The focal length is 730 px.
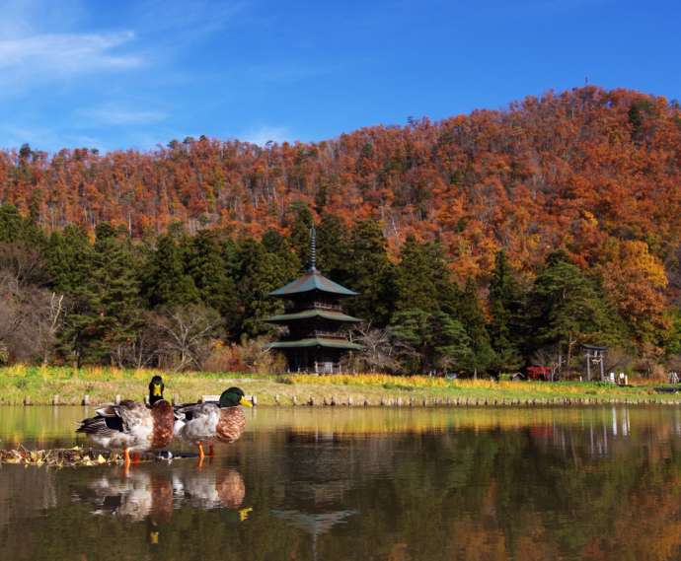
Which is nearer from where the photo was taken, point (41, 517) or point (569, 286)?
point (41, 517)

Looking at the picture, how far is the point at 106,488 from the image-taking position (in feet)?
27.0

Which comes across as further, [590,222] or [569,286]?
[590,222]

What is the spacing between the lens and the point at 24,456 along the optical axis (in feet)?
34.3

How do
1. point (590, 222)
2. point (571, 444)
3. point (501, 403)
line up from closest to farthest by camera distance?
point (571, 444)
point (501, 403)
point (590, 222)

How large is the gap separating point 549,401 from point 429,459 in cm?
2418

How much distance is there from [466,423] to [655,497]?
37.9 feet

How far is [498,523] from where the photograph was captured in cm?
650

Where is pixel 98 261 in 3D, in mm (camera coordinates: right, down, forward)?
(-16877, -1306, 51031)

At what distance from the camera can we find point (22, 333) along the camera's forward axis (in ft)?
145

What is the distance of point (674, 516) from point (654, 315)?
180ft

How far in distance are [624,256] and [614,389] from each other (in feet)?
86.5

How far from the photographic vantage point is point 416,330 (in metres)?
48.9

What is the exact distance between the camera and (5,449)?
11703 millimetres

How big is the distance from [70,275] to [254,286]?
13.4m

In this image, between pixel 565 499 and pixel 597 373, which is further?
pixel 597 373

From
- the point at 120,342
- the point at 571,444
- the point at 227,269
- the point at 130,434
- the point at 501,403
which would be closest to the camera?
the point at 130,434

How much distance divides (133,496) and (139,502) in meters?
0.38

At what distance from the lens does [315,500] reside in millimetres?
7516

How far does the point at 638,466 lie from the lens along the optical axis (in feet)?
33.4

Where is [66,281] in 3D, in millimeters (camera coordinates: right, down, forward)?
(-19813, 71, 53000)

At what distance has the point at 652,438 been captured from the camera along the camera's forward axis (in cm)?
1500

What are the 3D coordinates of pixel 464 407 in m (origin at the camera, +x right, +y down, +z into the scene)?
(4.81, 4.94, 28.45)
